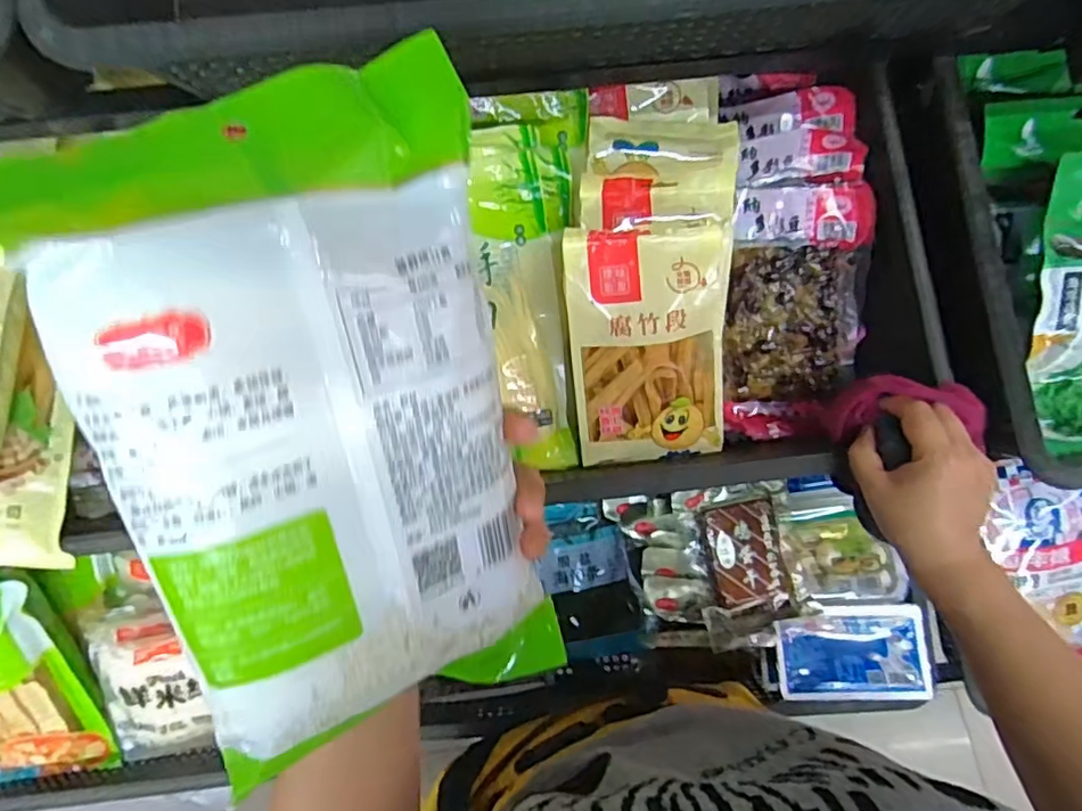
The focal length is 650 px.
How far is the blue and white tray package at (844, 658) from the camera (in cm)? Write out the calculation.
Endpoints: (776, 654), (928, 652)
True size ≈ 15.4 cm
Size in pixels = √((928 − 776)² + (654 − 652)²) = 152 px
Distance from the camera = focal length × true size ÷ size in pixels = 650 × 15.4 ÷ 152 = 65.9 cm
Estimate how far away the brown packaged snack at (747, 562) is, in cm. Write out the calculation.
Endpoints: (724, 502), (755, 634)
True size ≈ 13.8 cm
Size in pixels = √((755 − 724)² + (634 − 502)²) = 136 px
Distance from the camera = focal length × true size ÷ size in pixels = 650 × 13.8 ÷ 136 = 66.0 cm
